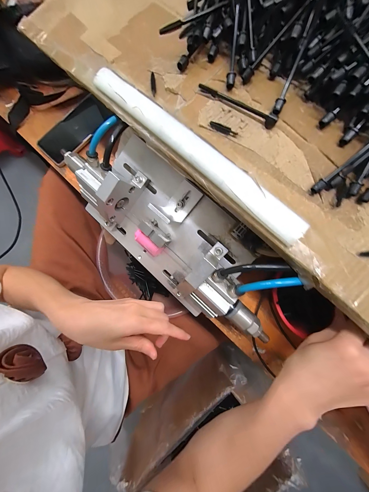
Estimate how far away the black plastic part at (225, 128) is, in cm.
19.7
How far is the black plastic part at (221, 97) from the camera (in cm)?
19.6
